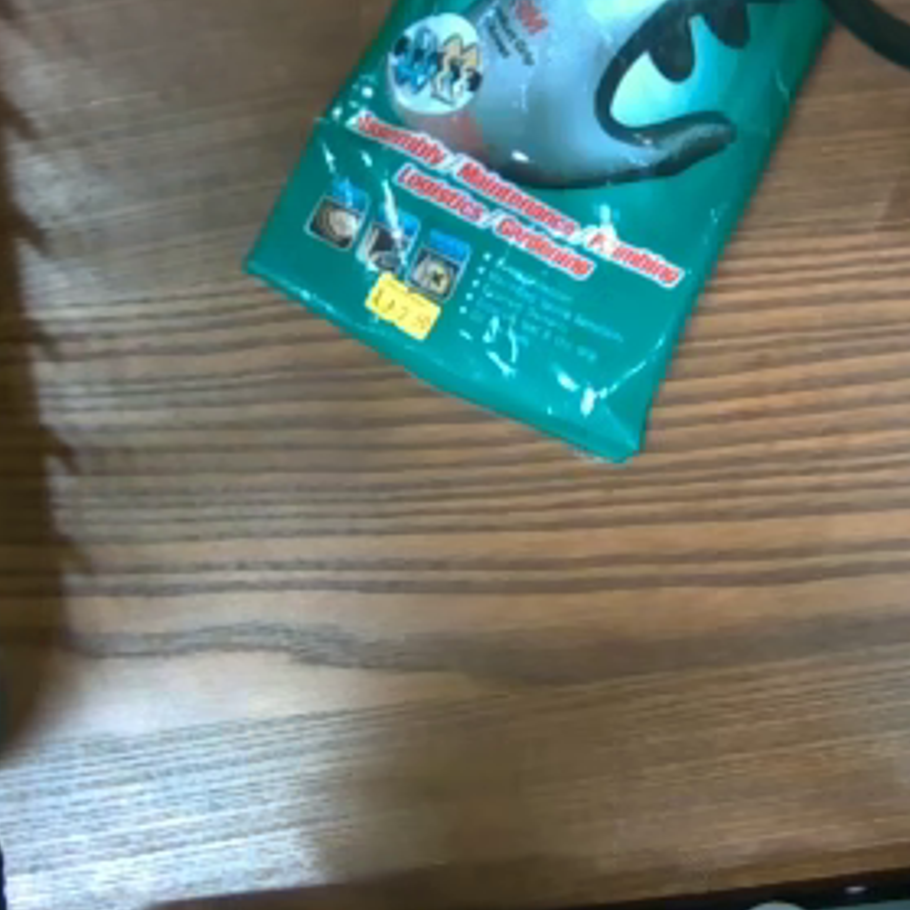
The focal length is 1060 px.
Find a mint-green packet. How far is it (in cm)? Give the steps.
Location: (513, 200)
Edge pixels: (381, 26), (747, 191)
Apparent size = sqrt((747 - 381)^2 + (191 - 26)^2) = 401 px
Physical size: about 12.7 cm
Depth = focal length * physical size / apparent size = 1060 * 12.7 / 401 = 33.6 cm
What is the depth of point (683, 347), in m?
0.36
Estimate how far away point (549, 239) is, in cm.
33.7
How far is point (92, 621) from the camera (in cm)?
36.5
